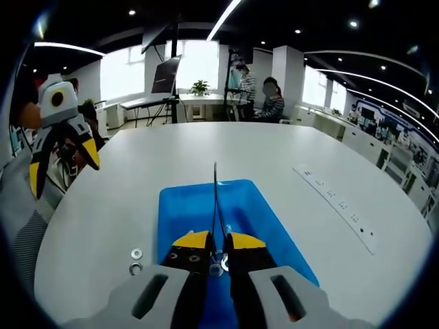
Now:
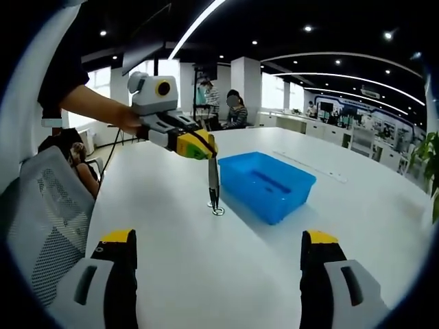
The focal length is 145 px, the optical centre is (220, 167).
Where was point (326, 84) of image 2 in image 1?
[369, 90]
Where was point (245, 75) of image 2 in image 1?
[287, 65]
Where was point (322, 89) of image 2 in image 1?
[364, 94]
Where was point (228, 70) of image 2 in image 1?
[269, 57]
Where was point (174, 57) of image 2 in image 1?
[213, 39]
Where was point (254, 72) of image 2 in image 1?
[296, 63]
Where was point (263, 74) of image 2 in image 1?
[307, 67]
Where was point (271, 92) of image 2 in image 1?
[313, 88]
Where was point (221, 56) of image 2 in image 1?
[263, 42]
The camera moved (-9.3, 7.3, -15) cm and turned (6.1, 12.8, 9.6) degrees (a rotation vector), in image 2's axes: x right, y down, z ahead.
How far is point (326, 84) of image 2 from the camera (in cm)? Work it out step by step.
Same point in image 1: (369, 90)
Lens distortion: too large to triangulate
Depth ≈ 406.5 cm
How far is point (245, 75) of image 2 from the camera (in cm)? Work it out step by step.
Same point in image 1: (287, 65)
Lens distortion: too large to triangulate
Depth ≈ 351.0 cm
